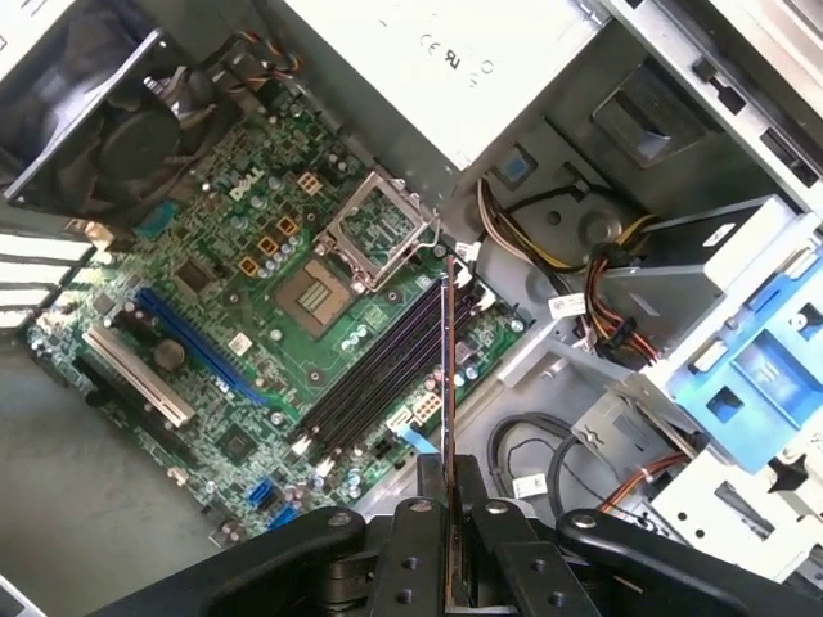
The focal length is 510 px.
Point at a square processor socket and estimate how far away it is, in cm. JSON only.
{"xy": [313, 295], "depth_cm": 33.9}
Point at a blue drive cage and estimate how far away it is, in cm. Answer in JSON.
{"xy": [752, 401], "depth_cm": 18.8}
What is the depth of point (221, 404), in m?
0.34
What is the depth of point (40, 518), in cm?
25.5
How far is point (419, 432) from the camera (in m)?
0.34
